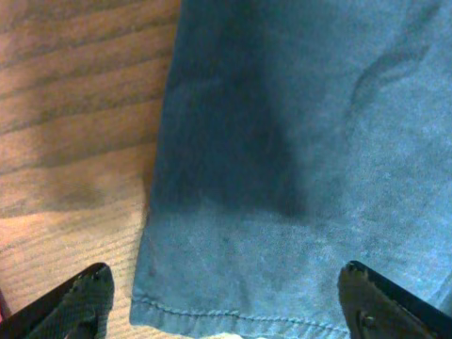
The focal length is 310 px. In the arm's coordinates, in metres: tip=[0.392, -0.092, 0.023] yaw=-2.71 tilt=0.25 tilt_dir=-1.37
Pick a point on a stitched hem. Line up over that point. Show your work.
Stitched hem: pixel (182, 321)
Where the gripper would land: (220, 236)
Offset right in the image ≈ -0.017 m
Offset up in the image ≈ -0.041 m
Image right, in the arm's axes = (cos(yaw), sin(yaw)) = (cos(-2.71), sin(-2.71)) = (-0.908, -0.418)
Image up, in the arm's axes = (-sin(yaw), cos(yaw)) = (0.418, -0.908)
Move = offset right × image right + offset up × image up = -0.017 × (-0.908, -0.418) + (-0.041) × (0.418, -0.908) = (-0.002, 0.044) m
Goal = tip + move = (0.392, -0.092) + (-0.002, 0.044) = (0.390, -0.048) m
Distance to move = √((-0.002)² + 0.044²) = 0.044 m
Lined up to begin with (within 0.02 m)? 0.044 ≥ 0.02, so no
